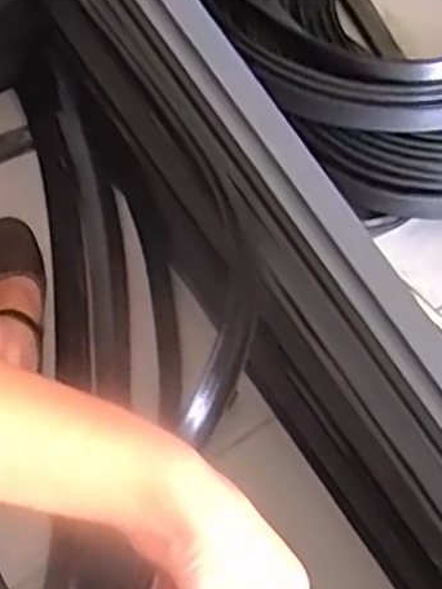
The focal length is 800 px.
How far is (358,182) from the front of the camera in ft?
2.958

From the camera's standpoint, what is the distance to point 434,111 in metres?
0.906

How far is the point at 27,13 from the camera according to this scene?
2.942ft

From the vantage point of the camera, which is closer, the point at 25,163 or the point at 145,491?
the point at 145,491

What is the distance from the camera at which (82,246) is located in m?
0.891

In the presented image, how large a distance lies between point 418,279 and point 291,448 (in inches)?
9.68

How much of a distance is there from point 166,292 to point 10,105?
0.283 m

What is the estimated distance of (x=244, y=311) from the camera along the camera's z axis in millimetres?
628

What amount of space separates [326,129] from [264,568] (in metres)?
0.610

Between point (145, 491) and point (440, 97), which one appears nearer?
point (145, 491)

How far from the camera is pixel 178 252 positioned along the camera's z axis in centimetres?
88.0

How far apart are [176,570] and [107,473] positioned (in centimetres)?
5.4

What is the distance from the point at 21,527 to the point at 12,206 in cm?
35.8

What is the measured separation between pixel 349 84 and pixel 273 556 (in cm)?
63.0

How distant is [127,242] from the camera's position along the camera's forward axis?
2.918 ft

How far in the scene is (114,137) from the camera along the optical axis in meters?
0.875

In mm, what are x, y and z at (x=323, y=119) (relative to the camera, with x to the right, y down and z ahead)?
(105, -179, 889)

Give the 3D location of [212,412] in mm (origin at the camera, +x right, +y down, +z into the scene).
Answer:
(-7, 95, 631)

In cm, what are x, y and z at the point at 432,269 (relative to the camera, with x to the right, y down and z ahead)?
(23.5, -2.4, 93.7)

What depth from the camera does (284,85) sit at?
880 mm
